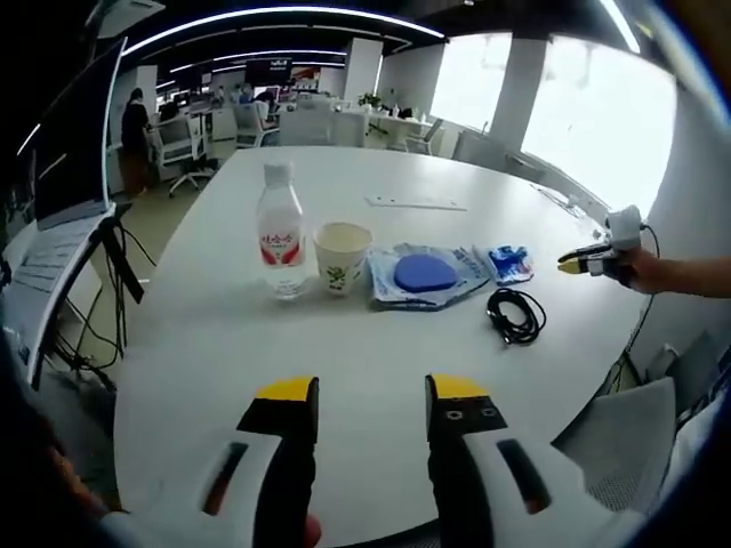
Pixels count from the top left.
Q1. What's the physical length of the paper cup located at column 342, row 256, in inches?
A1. Estimated 3.8in.

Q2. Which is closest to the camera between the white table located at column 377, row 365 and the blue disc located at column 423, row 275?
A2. That's the white table.

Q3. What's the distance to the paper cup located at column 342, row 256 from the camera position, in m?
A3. 0.280m, roughly.

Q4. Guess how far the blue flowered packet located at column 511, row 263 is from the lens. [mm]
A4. Its depth is about 435mm.

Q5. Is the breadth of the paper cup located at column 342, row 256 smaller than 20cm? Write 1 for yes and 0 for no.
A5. 1

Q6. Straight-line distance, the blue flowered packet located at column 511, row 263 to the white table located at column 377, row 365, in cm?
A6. Just about 35.2cm.

